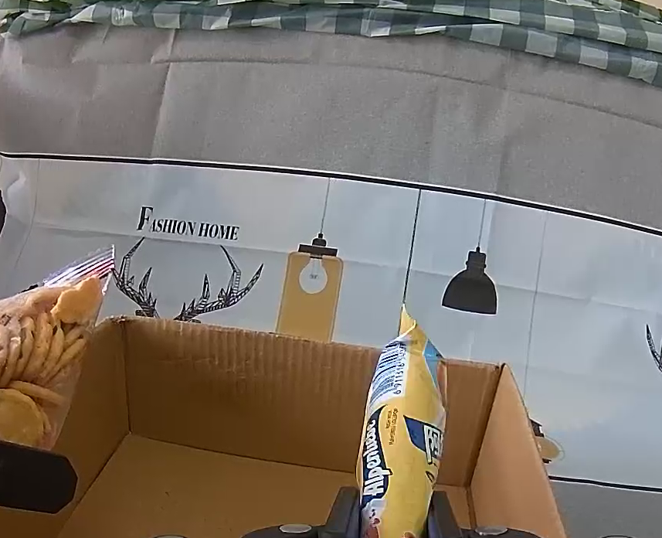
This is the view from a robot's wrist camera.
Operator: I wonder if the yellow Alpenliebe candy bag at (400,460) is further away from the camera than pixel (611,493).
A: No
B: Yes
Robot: A: No
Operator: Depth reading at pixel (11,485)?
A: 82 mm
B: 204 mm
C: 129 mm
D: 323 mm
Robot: C: 129 mm
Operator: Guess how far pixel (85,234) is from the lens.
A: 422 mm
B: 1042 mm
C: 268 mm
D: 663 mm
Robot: D: 663 mm
